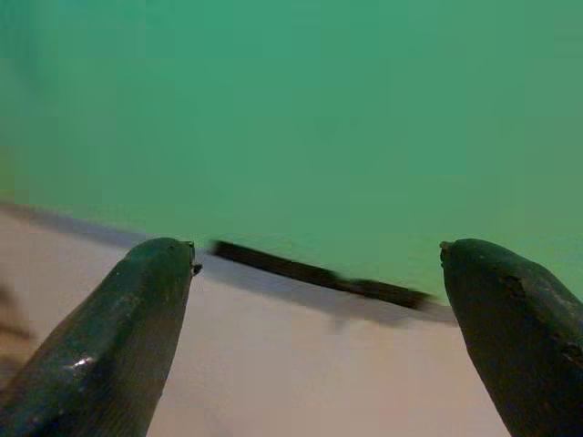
> closer one? the spot at pixel <528, 289> / the spot at pixel <241, 273>
The spot at pixel <528, 289>.
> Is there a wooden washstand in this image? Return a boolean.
False
> Range to the spot at pixel <353, 49>, in cm?
Approx. 18.1 centimetres.
